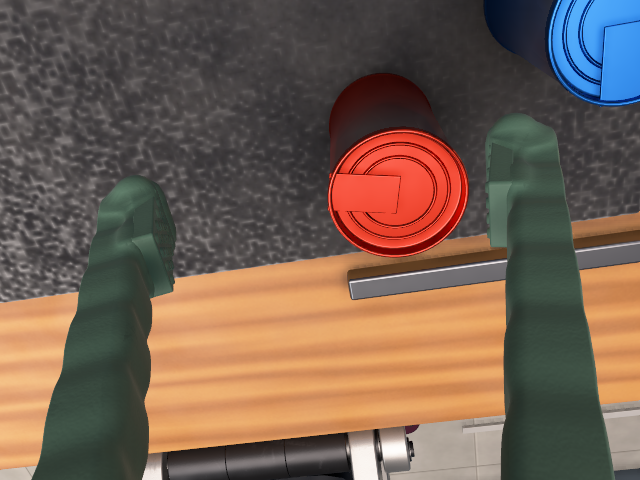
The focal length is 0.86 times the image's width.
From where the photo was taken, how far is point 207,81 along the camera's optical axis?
0.817ft

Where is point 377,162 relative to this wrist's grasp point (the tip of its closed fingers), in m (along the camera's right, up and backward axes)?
(0.018, 0.008, -0.012)

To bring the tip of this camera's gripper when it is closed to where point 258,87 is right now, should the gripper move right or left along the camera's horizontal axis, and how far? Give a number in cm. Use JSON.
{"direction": "left", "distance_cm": 2.9}

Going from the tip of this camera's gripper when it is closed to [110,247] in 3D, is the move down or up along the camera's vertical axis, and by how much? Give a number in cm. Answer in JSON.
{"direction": "down", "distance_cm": 2.0}

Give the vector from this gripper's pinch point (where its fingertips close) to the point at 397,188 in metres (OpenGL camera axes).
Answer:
(0.025, -0.001, -0.015)

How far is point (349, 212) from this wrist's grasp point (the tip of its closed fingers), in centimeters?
2.5

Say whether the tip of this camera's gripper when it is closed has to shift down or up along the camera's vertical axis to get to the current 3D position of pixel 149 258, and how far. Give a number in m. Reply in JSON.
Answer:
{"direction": "down", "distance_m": 0.023}

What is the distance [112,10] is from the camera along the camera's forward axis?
235 mm

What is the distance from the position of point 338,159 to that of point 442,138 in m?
0.04

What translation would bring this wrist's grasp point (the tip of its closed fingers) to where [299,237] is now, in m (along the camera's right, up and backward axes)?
(-0.012, -0.017, -0.114)

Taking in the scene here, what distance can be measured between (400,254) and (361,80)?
88 millimetres

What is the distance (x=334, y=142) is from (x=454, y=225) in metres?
0.06

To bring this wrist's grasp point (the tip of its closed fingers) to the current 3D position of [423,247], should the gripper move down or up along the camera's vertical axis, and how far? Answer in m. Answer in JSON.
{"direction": "down", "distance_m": 0.021}

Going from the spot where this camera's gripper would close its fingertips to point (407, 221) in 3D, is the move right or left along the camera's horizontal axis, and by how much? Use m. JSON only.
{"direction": "right", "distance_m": 0.030}

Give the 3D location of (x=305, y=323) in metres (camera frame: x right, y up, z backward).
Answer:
(-0.008, -0.049, -0.324)

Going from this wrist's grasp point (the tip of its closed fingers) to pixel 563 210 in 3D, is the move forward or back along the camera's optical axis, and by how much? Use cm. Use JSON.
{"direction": "back", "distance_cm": 5.8}

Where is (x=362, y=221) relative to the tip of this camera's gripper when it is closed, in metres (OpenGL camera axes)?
(0.014, -0.012, -0.024)

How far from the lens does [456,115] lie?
0.25 meters

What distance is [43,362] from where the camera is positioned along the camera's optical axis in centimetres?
34.3

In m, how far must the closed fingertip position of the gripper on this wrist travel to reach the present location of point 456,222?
0.05
